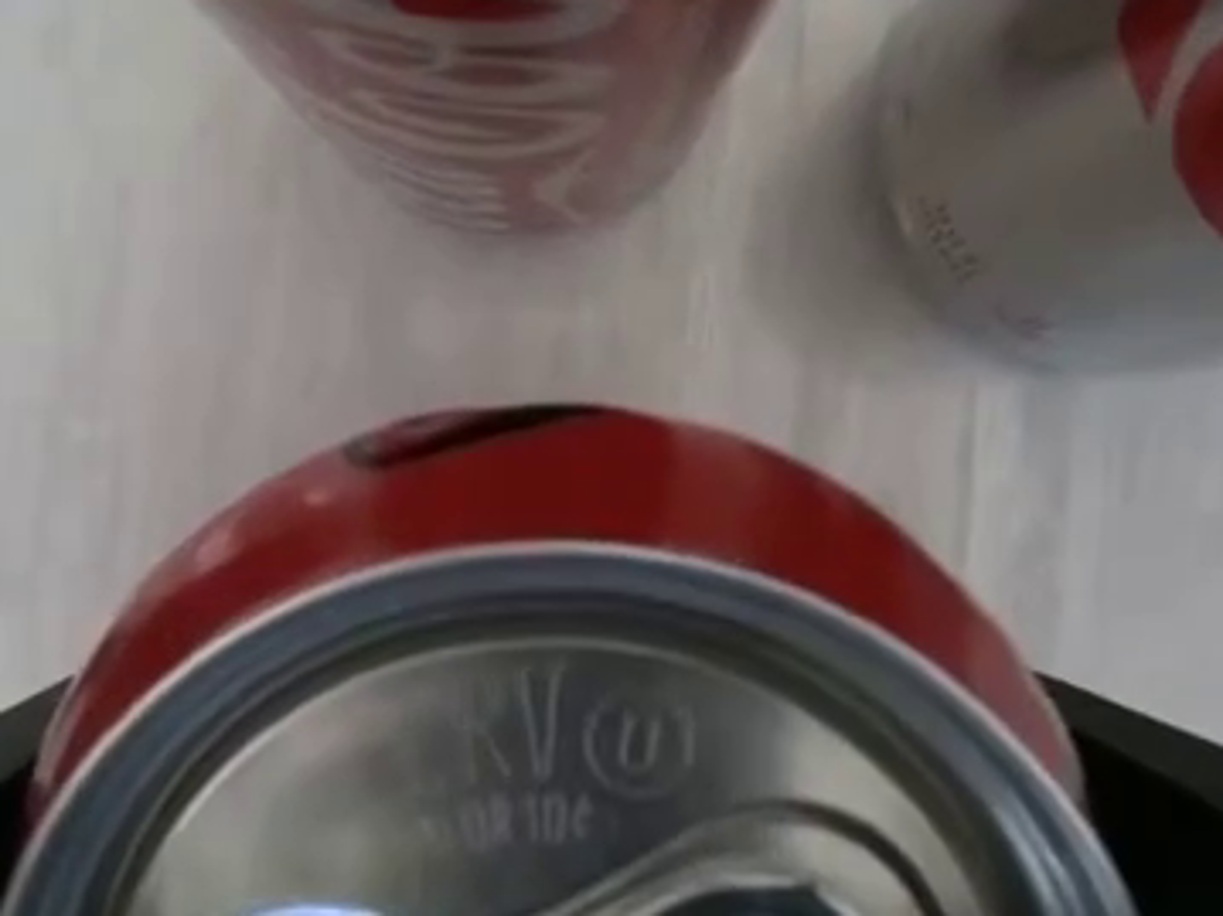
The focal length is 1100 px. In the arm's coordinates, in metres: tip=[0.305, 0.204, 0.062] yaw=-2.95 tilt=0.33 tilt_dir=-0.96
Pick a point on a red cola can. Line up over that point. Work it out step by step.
Red cola can: at (556, 825)
Going straight down, the gripper lands at: (567, 704)
Offset right in the picture: about 0.002 m
Offset up in the picture: about 0.004 m
Picture right, in the arm's axes = (cos(yaw), sin(yaw)) = (cos(-2.95), sin(-2.95)) = (-0.982, -0.190)
Picture up, in the arm's axes = (-sin(yaw), cos(yaw)) = (0.190, -0.982)
Move = offset right * picture right + offset up * picture up = 0.002 * (-0.982, -0.190) + 0.004 * (0.190, -0.982) = (-0.001, -0.004) m
New position = tip + move = (0.305, 0.204) + (-0.001, -0.004) = (0.304, 0.200) m
Distance to move = sqrt((-0.001)^2 + (-0.004)^2) = 0.004 m
Lined up before the move (within 0.02 m)? 0.004 < 0.02, so yes
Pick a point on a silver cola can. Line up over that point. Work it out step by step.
Silver cola can: at (1217, 97)
Going straight down, the gripper lands at: (567, 704)
Offset right in the picture: about 0.049 m
Offset up in the picture: about 0.051 m
Picture right, in the arm's axes = (cos(yaw), sin(yaw)) = (cos(-2.95), sin(-2.95)) = (-0.982, -0.190)
Picture up, in the arm's axes = (-sin(yaw), cos(yaw)) = (0.190, -0.982)
Move = offset right * picture right + offset up * picture up = 0.049 * (-0.982, -0.190) + 0.051 * (0.190, -0.982) = (-0.038, -0.059) m
New position = tip + move = (0.305, 0.204) + (-0.038, -0.059) = (0.267, 0.145) m
Distance to move = sqrt((-0.038)^2 + (-0.059)^2) = 0.070 m
Lined up before the move (within 0.02 m)? 0.070 >= 0.02, so no
